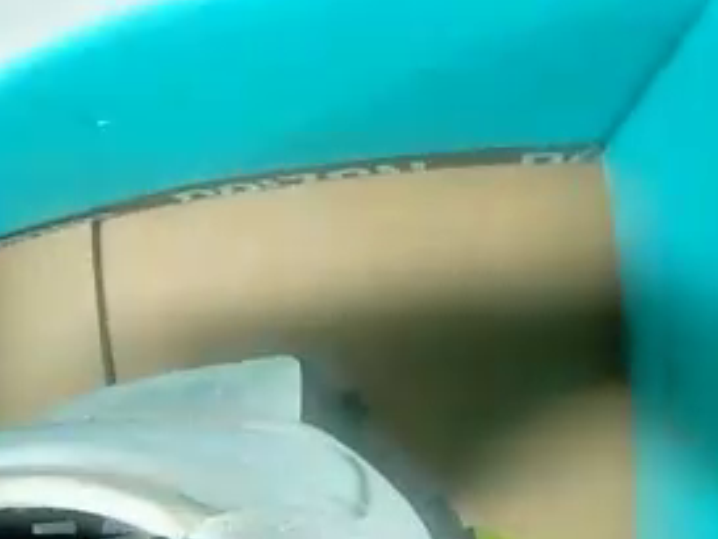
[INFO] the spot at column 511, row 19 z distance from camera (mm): 118
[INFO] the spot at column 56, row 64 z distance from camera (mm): 114
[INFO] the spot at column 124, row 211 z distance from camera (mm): 262
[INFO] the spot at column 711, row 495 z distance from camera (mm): 136
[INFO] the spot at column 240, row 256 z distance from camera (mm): 253
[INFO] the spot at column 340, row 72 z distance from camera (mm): 143
